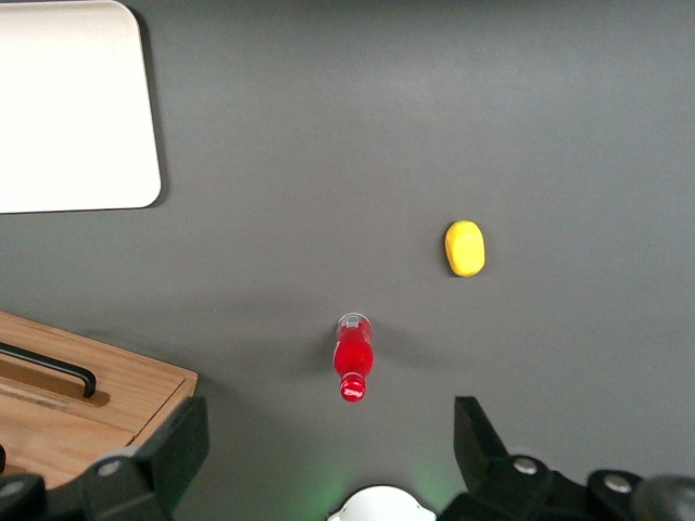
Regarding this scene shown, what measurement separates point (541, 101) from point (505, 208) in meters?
0.154

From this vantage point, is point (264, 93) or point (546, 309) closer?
point (264, 93)

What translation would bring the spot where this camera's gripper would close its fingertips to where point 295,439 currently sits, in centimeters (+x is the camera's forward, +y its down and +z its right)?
(53.5, 24.2, -8.4)

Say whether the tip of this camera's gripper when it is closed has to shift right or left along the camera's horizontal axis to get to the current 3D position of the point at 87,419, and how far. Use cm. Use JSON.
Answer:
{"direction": "left", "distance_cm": 30.6}

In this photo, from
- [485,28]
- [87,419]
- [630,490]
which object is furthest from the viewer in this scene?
[485,28]

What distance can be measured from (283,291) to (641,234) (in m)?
0.541

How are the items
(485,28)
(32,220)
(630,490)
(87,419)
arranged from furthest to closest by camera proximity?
(32,220)
(485,28)
(87,419)
(630,490)

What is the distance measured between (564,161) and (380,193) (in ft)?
0.873

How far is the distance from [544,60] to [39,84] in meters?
0.690

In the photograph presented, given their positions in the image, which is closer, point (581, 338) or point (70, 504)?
point (70, 504)

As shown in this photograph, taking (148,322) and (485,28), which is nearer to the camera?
(485,28)

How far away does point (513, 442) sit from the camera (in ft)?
2.278

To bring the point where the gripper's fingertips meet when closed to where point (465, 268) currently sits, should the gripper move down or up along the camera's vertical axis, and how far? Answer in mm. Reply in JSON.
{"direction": "up", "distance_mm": 42}

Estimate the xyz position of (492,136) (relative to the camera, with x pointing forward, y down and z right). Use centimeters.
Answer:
(58.6, -17.6, 19.6)

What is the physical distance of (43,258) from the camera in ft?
2.038

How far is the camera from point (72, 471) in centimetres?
42.8

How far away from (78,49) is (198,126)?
18.3cm

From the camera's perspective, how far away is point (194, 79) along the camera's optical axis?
567mm

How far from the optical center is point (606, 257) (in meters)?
0.626

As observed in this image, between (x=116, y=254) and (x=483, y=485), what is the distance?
2.146 ft

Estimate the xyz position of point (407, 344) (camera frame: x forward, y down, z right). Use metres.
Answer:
(0.654, 0.131, 0.086)

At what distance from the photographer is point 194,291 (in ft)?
2.077

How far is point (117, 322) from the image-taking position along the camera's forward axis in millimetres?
644

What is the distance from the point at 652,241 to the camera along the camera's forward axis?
24.45 inches

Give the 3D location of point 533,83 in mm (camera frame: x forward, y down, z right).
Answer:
(571, -245, 249)

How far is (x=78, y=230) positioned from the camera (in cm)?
61.2

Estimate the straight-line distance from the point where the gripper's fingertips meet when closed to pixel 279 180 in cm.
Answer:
48.3
